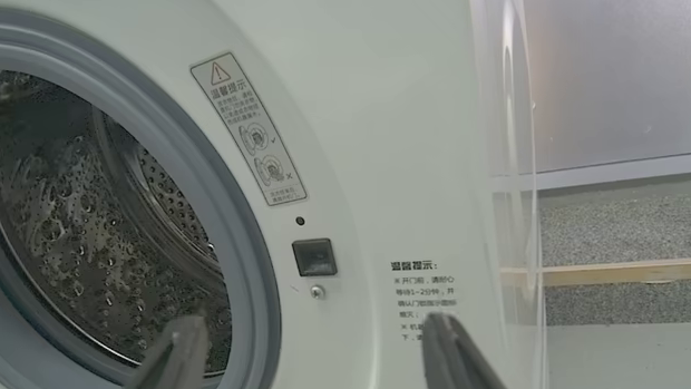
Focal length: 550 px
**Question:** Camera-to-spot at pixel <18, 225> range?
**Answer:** 50.3 cm.

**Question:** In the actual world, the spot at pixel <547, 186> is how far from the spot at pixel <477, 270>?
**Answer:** 96.0 cm.

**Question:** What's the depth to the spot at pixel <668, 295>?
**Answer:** 89.1 cm.

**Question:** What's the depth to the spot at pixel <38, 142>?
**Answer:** 62.7 cm.

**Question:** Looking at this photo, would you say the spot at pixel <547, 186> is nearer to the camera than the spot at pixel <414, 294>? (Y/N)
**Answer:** N.

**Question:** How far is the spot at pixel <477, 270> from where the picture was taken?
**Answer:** 25.8 cm.

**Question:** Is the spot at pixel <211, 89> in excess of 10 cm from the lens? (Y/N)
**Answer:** Y.

